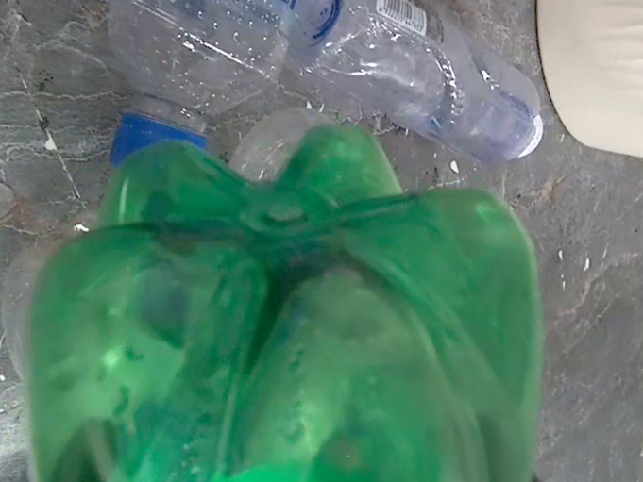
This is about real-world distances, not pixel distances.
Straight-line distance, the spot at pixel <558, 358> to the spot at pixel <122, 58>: 43 cm.
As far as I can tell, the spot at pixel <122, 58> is 22 cm from the camera.
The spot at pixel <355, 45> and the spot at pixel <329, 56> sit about 1 cm from each other.
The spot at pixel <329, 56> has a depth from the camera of 26 cm.
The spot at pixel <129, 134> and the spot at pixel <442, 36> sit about 15 cm from each other.
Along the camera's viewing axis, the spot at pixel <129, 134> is 21 cm out.
